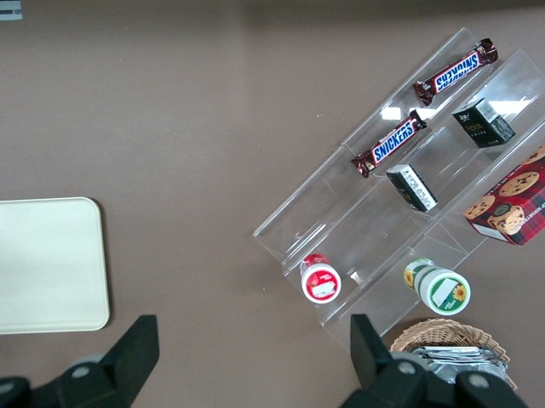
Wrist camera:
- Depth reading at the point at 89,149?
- Its depth is about 0.616m.
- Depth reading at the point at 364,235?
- Its depth is about 0.623m.
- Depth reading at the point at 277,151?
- Its depth is about 0.614m.
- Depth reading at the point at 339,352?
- Its depth is about 0.648m.
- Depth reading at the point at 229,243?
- Its depth is about 0.630m.
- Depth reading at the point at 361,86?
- Its depth is about 0.603m.
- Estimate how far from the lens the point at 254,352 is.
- 0.648m, roughly.
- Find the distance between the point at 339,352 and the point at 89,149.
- About 0.599m apart.
